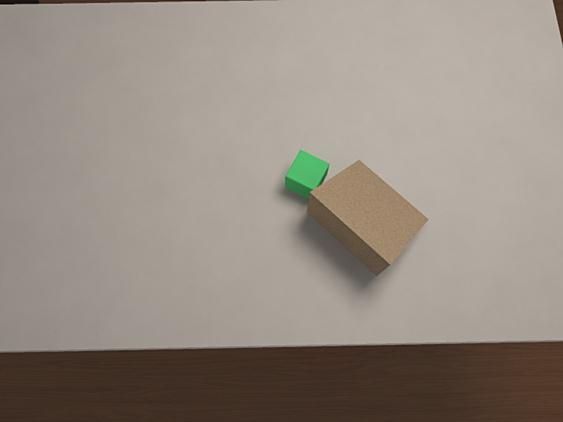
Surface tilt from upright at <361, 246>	0 deg
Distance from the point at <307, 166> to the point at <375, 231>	14 cm
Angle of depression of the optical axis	73 deg
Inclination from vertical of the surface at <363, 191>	52 deg
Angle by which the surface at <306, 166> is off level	0 deg
